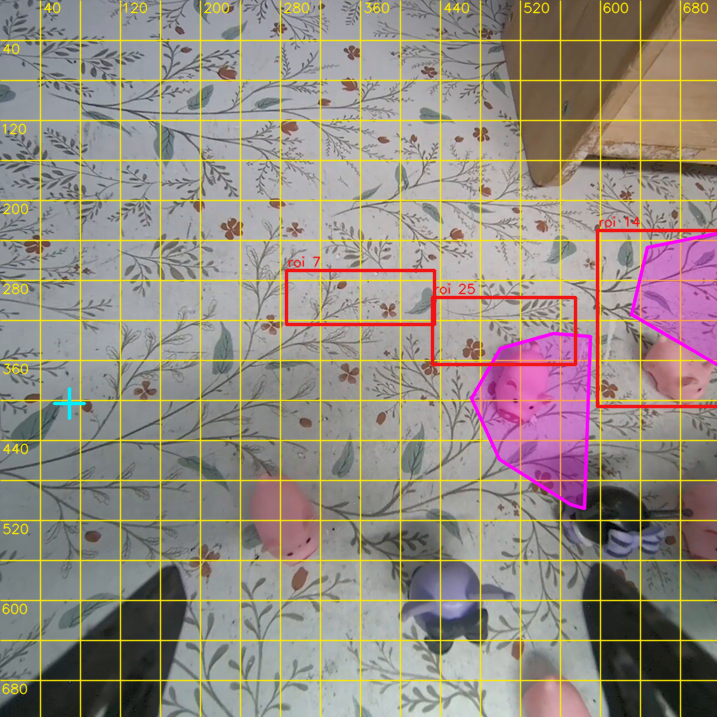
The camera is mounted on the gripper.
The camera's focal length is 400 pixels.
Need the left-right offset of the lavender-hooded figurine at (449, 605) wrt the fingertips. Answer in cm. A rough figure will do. I'd say 3 centimeters to the right.
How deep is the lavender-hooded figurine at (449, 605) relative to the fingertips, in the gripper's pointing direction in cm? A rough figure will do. 6 centimeters in the pointing direction.
